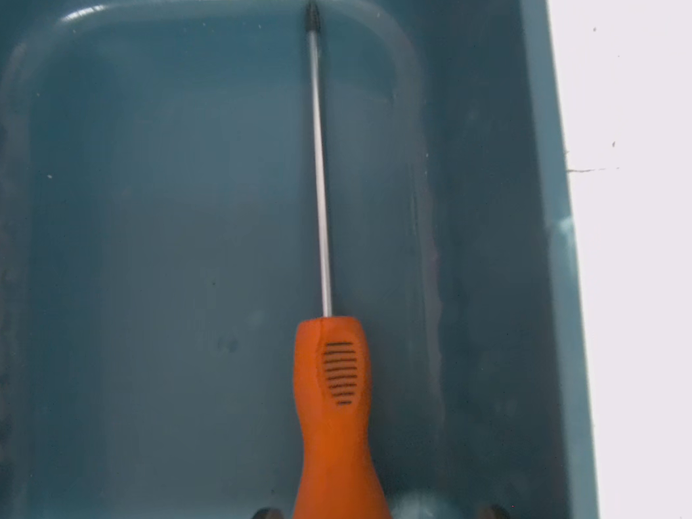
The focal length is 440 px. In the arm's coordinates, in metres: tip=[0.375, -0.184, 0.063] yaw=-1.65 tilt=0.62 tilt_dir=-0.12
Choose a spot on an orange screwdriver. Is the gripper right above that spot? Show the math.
Orange screwdriver: pixel (331, 428)
Going straight down, the gripper lands at: (353, 513)
Error right in the image ~ -0.005 m
Error up in the image ~ 0.015 m
Image right, in the arm's axes = (cos(yaw), sin(yaw)) = (cos(-1.65), sin(-1.65)) = (-0.079, -0.997)
Image up, in the arm's axes = (-sin(yaw), cos(yaw)) = (0.997, -0.079)
Move = error right * image right + error up * image up = -0.005 * (-0.079, -0.997) + 0.015 * (0.997, -0.079) = (0.015, 0.004) m
Target = tip + move = (0.375, -0.184) + (0.015, 0.004) = (0.390, -0.180) m
Length of the move = sqrt(0.015**2 + 0.004**2) = 0.016 m
Lined up (within 0.02 m)? 0.016 < 0.02, so yes
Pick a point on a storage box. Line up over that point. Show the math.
Storage box: pixel (542, 120)
Going straight down, the gripper lands at: (353, 513)
Error right in the image ~ 0.036 m
Error up in the image ~ 0.074 m
Image right, in the arm's axes = (cos(yaw), sin(yaw)) = (cos(-1.65), sin(-1.65)) = (-0.079, -0.997)
Image up, in the arm's axes = (-sin(yaw), cos(yaw)) = (0.997, -0.079)
Move = error right * image right + error up * image up = 0.036 * (-0.079, -0.997) + 0.074 * (0.997, -0.079) = (0.071, -0.042) m
Target = tip + move = (0.375, -0.184) + (0.071, -0.042) = (0.446, -0.226) m
Length of the move = sqrt(0.071**2 + (-0.042)**2) = 0.082 m
Lined up already (within 0.02 m)? 0.082 >= 0.02, so no
